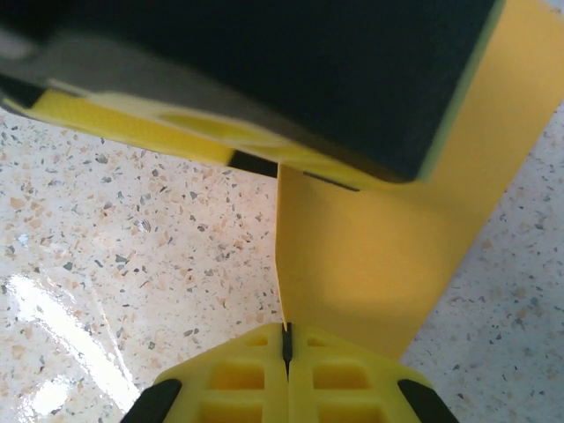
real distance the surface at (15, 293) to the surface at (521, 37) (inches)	8.5
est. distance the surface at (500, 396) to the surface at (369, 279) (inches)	2.3
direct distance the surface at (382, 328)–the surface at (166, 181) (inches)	3.7
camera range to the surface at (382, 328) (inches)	4.7
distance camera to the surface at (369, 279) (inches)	4.8
